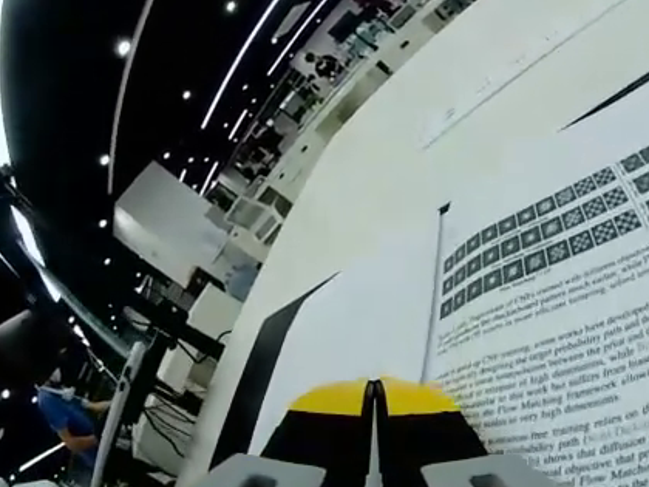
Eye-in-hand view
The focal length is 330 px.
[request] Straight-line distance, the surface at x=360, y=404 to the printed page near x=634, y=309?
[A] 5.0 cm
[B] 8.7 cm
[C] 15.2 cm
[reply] [B]
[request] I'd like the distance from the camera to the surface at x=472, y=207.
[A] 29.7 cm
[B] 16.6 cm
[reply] [B]
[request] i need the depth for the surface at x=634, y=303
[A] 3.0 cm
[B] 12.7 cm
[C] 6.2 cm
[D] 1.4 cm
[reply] [C]
